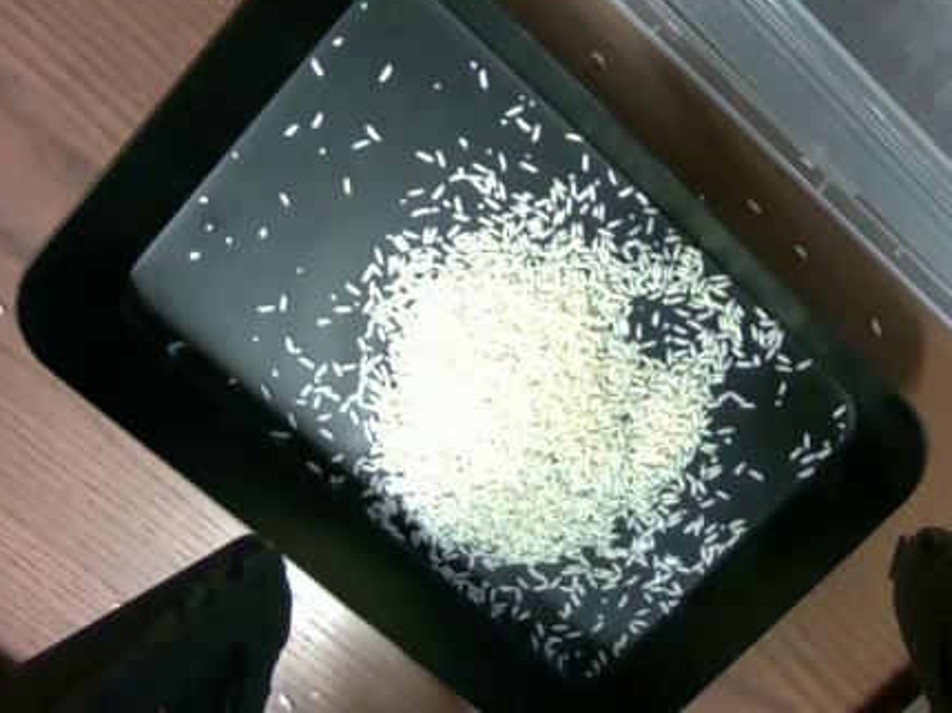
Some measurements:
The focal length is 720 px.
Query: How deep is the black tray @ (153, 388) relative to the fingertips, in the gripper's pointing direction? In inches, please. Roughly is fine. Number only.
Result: 6
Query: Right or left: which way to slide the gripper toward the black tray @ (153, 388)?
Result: left
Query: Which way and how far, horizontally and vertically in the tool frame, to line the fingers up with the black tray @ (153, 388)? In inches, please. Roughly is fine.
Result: 6 left, then 3 down
